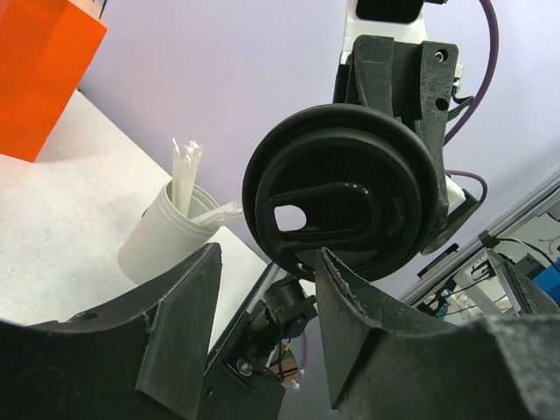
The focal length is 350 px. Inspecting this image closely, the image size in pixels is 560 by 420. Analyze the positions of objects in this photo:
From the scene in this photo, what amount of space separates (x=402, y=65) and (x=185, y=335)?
0.665ft

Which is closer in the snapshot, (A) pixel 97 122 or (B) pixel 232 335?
(B) pixel 232 335

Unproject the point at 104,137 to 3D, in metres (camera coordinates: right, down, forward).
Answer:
(-0.397, -0.174, 0.782)

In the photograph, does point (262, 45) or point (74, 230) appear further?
point (262, 45)

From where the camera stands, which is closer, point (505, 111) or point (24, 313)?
point (24, 313)

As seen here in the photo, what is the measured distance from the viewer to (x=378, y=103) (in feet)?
0.643

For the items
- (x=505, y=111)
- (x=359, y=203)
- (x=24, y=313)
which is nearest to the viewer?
(x=359, y=203)

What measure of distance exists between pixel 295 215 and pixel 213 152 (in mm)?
262

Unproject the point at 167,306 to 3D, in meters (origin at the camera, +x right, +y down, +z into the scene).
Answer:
(-0.027, 0.023, 0.084)

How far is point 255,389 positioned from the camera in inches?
21.68

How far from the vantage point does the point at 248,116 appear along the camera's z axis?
0.834 metres

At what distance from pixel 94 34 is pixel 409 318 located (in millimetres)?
588

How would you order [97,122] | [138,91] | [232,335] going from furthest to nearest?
1. [138,91]
2. [97,122]
3. [232,335]

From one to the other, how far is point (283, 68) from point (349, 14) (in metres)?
0.586

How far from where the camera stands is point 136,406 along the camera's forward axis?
2.79 inches

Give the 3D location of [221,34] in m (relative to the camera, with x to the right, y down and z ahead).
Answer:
(-0.131, -0.417, 0.794)

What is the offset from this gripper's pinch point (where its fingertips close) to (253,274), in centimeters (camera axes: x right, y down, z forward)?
(-5.2, 12.1, 63.8)

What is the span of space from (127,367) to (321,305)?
0.077m

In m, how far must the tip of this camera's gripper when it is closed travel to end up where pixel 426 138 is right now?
0.109

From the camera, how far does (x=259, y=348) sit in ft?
1.955

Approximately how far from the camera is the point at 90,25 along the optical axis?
1.597 ft

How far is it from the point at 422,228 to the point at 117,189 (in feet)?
2.150

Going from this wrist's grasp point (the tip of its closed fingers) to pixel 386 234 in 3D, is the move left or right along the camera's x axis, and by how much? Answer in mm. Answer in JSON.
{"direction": "right", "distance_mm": 53}

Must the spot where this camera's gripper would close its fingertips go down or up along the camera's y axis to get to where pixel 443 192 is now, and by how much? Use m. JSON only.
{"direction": "up", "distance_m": 0.027}

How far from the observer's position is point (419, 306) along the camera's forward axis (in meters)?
0.829

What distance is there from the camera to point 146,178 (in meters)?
0.778

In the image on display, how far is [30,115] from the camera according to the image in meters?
0.531
